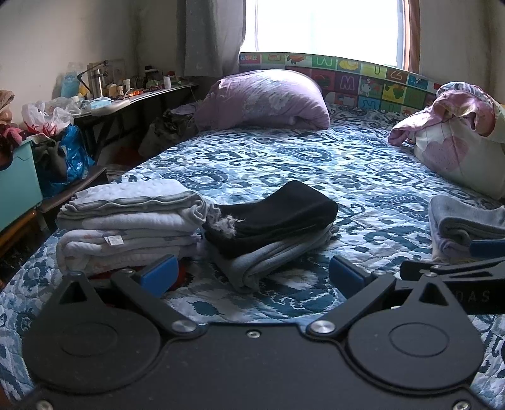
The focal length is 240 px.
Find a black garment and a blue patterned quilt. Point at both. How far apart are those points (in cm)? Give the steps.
Black garment: at (297, 209), depth ≈ 41.2 cm
Blue patterned quilt: at (383, 190), depth ≈ 61.8 cm
Difference in the image plane ≈ 31.0 cm
Depth difference = 61.8 − 41.2 = 20.6 cm
Straight-line distance = √(difference in the image plane² + depth difference²) = √(31.0² + 20.6²) = 37.2 cm
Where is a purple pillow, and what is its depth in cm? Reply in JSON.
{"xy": [264, 97], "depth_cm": 103.5}
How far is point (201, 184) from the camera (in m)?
0.65
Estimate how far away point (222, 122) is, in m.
1.14
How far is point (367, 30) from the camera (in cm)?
116.4
